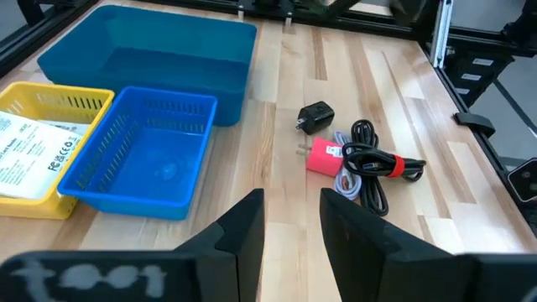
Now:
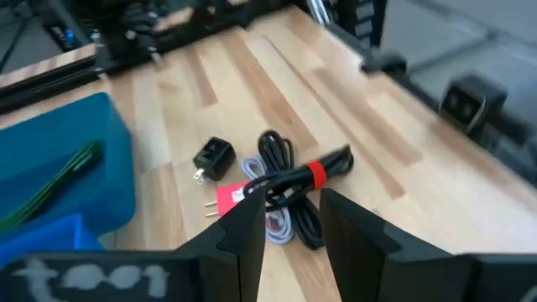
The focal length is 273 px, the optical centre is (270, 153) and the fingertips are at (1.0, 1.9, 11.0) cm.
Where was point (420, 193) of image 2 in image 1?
[463, 224]
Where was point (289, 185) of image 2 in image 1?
[376, 161]
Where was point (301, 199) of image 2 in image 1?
[374, 177]
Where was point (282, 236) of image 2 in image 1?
[349, 194]
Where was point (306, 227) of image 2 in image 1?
[372, 197]
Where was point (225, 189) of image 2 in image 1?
[321, 141]
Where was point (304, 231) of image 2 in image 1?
[370, 199]
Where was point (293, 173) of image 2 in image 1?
[382, 154]
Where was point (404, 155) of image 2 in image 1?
[462, 194]
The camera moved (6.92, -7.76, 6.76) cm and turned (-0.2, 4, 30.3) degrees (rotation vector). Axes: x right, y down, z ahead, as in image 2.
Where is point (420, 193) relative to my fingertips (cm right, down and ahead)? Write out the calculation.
Same point in image 1: (463, 224)
Lens distortion: small
Corrected for the turn = (463, 224) rotated by (0.2, -4, -30.3) degrees = (445, 123)
Parallax in y = 123 − 193 = -70 px
Pixels from centre = 123 − 153 = -30 px
Depth = (focal length × move down − pixels from centre × move ahead) / parallax = (273 × (-7.76) − (-30) × 6.76) / (-70) = (-2118.48 − (-202.8)) / (-70) = -1915.68 / (-70) = 27.4 cm
Right of the camera = (x − centre x) × depth / focal length = (420 − 270) × 27.4 / 273 = 15.1 cm
Down from the camera = (y − centre y) × depth / focal length = (193 − 153) × 27.4 / 273 = 4.0 cm
Offset = (right, down, depth) − fingertips = (15.1, 4.0, 27.4) − (1.0, 1.9, 11.0) = (14.1, 2.1, 16.4) cm
Would the fingertips close on that exact spot? no
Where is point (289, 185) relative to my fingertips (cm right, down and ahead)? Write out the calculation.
Same point in image 1: (376, 161)
Lens distortion: small
Corrected for the turn = (376, 161) rotated by (0.2, -4, -30.3) degrees = (345, 111)
Parallax in y = 111 − 185 = -74 px
Pixels from centre = 111 − 153 = -42 px
Depth = (focal length × move down − pixels from centre × move ahead) / parallax = (273 × (-7.76) − (-42) × 6.76) / (-74) = (-2118.48 − (-283.92)) / (-74) = -1834.56 / (-74) = 24.8 cm
Right of the camera = (x − centre x) × depth / focal length = (289 − 270) × 24.8 / 273 = 1.7 cm
Down from the camera = (y − centre y) × depth / focal length = (185 − 153) × 24.8 / 273 = 2.9 cm
Offset = (right, down, depth) − fingertips = (1.7, 2.9, 24.8) − (1.0, 1.9, 11.0) = (0.7, 1.0, 13.8) cm
Would the fingertips close on that exact spot? no
